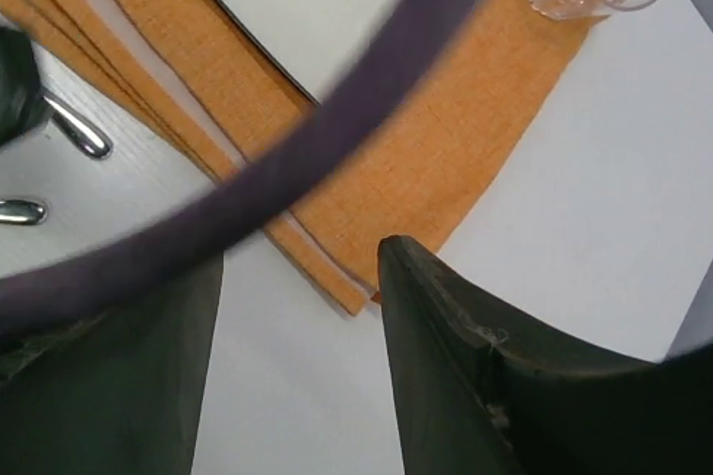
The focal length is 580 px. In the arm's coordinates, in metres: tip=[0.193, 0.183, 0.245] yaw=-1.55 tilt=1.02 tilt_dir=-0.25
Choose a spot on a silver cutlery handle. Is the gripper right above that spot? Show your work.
Silver cutlery handle: at (10, 211)
Spot straight below the gripper: (158, 230)
Gap right in the picture ≈ -0.084 m
Gap up in the picture ≈ 0.011 m
Picture right, in the arm's axes = (cos(yaw), sin(yaw)) = (cos(-1.55), sin(-1.55)) = (0.021, -1.000)
Picture up, in the arm's axes = (-sin(yaw), cos(yaw)) = (1.000, 0.021)
Move = gap right · picture right + gap up · picture up = -0.084 · (0.021, -1.000) + 0.011 · (1.000, 0.021) = (0.009, 0.084) m
New position = tip + move = (0.193, 0.183) + (0.009, 0.084) = (0.202, 0.267) m
Length of the move = √(0.009² + 0.084²) = 0.084 m
Lined up (within 0.02 m)? 0.084 ≥ 0.02, so no
